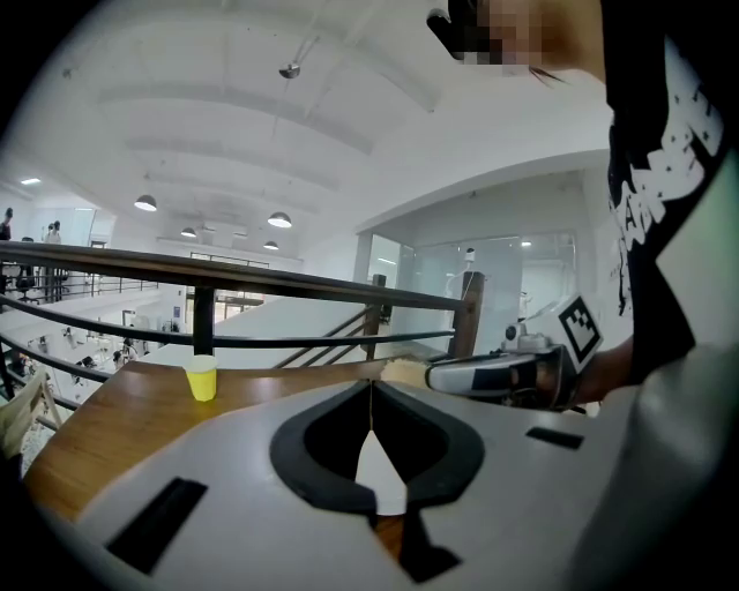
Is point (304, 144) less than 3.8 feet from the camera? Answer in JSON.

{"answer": false}

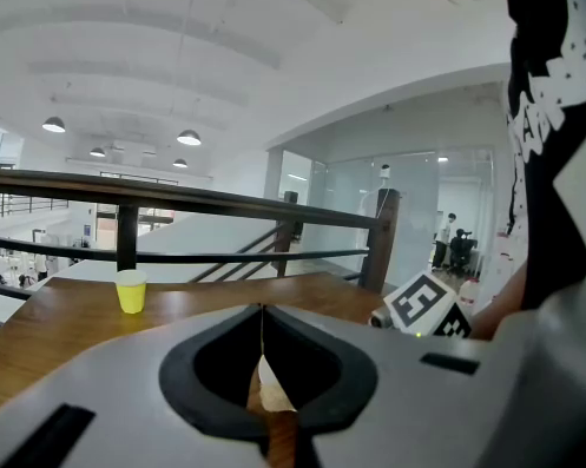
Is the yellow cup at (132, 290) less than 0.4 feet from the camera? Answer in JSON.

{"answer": false}

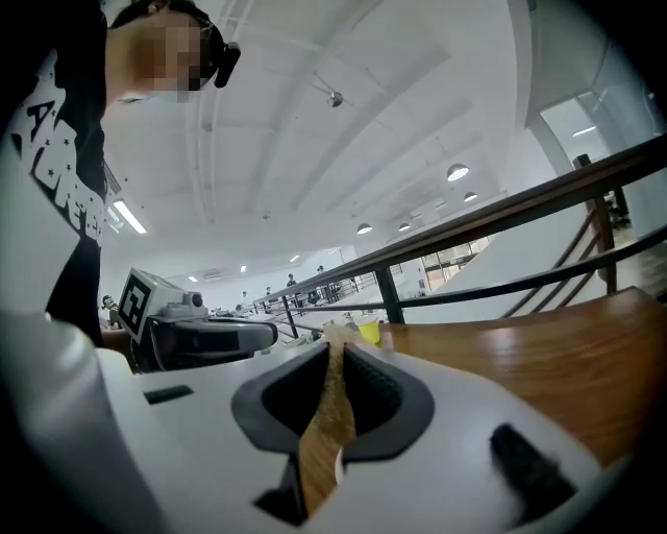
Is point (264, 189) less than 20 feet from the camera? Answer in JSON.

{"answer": true}

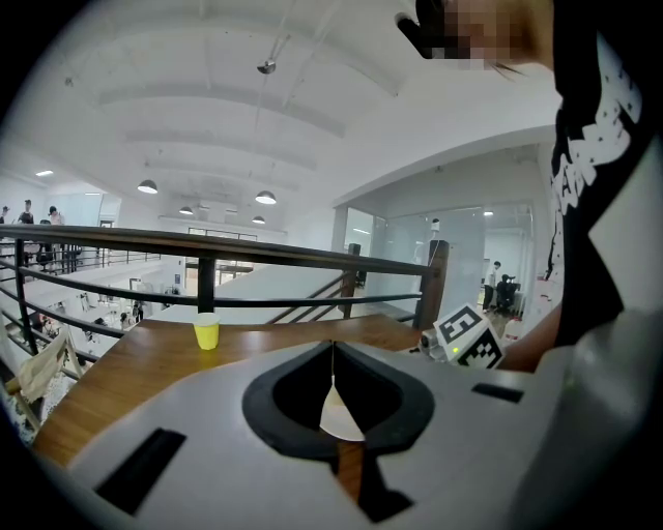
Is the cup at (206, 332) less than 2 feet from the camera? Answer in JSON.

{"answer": true}

